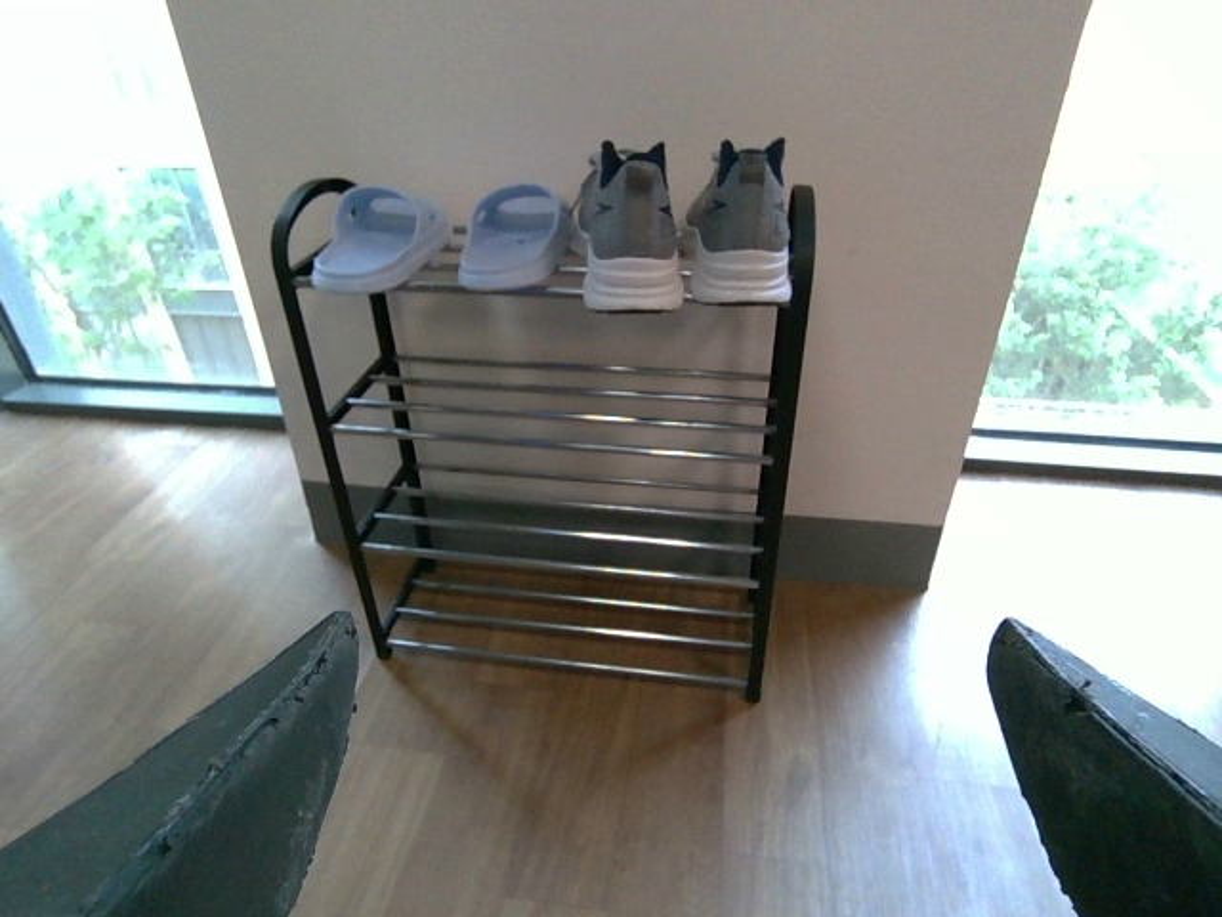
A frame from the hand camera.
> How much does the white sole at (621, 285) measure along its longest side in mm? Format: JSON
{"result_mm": 80}
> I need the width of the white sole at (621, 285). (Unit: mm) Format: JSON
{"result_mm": 41}
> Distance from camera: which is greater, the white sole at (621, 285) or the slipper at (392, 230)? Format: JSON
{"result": "slipper"}
